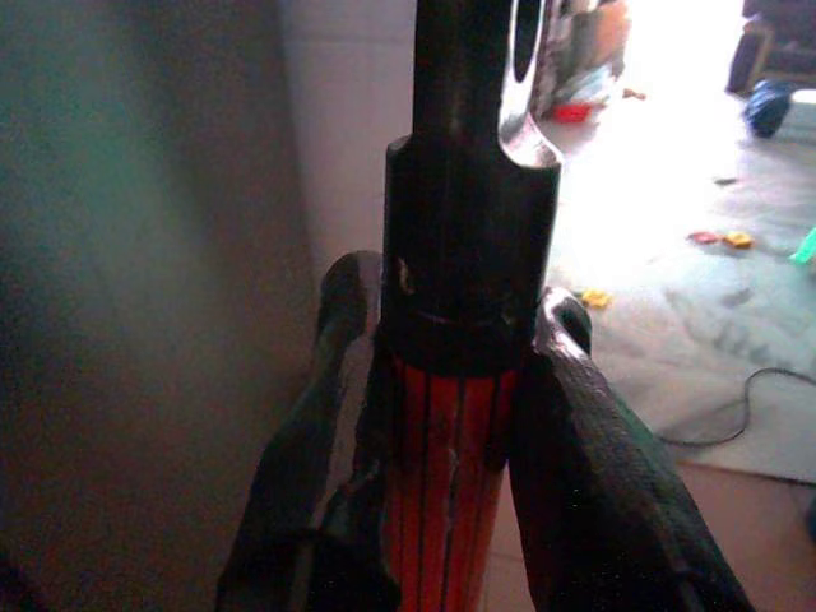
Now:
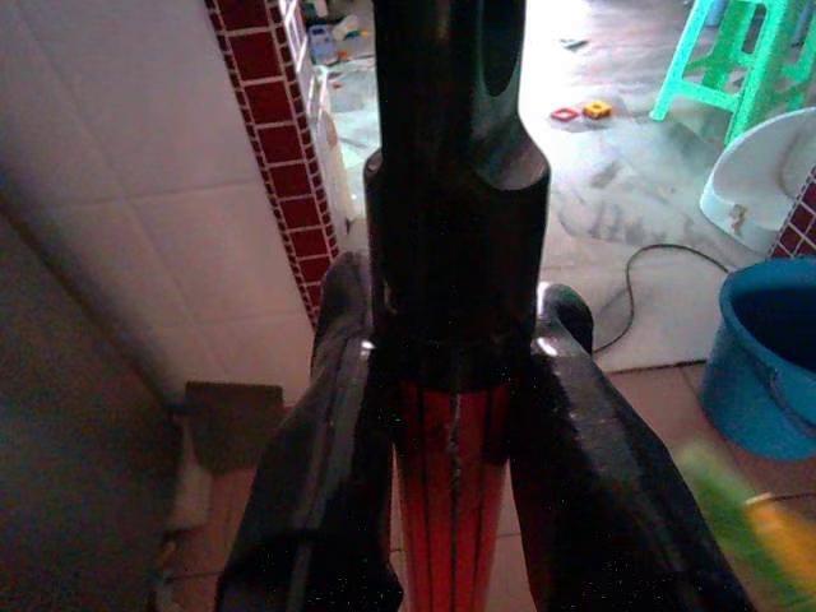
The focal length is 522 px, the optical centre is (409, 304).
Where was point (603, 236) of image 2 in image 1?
[727, 349]
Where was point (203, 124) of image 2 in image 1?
hidden
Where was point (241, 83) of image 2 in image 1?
hidden
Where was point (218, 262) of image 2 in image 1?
hidden
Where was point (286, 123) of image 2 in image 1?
hidden
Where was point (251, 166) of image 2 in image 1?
hidden
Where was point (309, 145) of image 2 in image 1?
hidden
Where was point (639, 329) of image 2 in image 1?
[750, 438]
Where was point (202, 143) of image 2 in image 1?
hidden
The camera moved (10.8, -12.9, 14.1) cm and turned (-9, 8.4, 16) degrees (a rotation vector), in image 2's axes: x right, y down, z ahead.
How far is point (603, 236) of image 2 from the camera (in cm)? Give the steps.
Match in image 1: (727, 349)
Lens distortion: small
Corrected for the turn = (727, 349) rotated by (9, -8.4, -16) degrees = (623, 194)
Parallax in y = 194 − 236 = -42 px
Pixels from centre = 194 − 304 = -110 px
Depth = (focal length × move down − pixels from centre × move ahead) ÷ parallax = (522 × (-12.9) − (-110) × 14.1) ÷ (-42) = (-6733.8 − (-1551)) ÷ (-42) = -5182.8 ÷ (-42) = 123.4 cm
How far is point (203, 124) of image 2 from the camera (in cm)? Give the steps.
Match in image 1: hidden, so can't triangulate
Depth ≈ 59.7 cm
